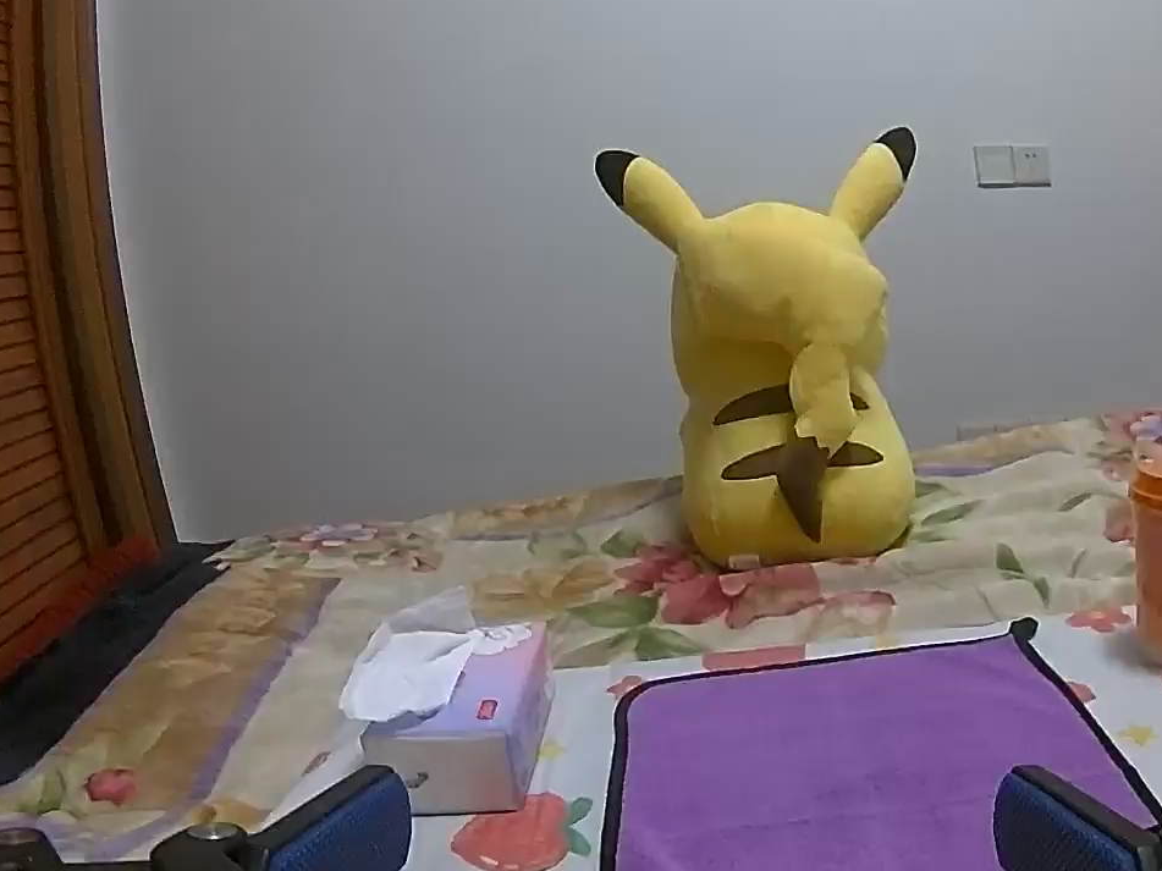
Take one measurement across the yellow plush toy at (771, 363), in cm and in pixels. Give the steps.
Real size ~ 35.1 cm
Edges: (759, 203), (788, 561)
Size in the image = sqrt((788 - 759)**2 + (561 - 203)**2) = 359 px
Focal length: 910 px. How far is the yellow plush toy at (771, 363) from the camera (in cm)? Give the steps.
Distance from the camera = focal length * real size / size in the image = 910 * 35.1 / 359 = 89.0 cm
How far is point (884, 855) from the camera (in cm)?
43.1
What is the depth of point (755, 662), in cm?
65.7
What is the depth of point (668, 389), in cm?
185.1
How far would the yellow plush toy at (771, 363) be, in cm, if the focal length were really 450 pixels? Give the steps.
Distance from the camera = focal length * real size / size in the image = 450 * 35.1 / 359 = 44.0 cm
